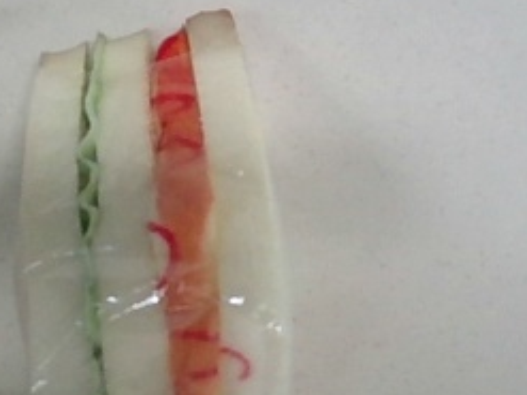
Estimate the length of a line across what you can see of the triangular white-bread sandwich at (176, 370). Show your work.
Actual span ≈ 4.3 cm
Opposite edges: (30, 374), (286, 368)
Span in pixels = √((286 - 30)² + (374 - 368)²) = 256 px
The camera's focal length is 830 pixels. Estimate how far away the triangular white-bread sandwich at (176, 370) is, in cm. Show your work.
Depth = focal length × actual span / span in pixels = 830 × 4.3 / 256 = 13.9 cm
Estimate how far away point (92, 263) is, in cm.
14.2
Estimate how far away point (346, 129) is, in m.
0.20
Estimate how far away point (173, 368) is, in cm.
13.5
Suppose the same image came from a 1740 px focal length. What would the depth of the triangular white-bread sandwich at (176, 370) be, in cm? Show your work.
Depth = focal length × actual span / span in pixels = 1740 × 4.3 / 256 = 29.2 cm
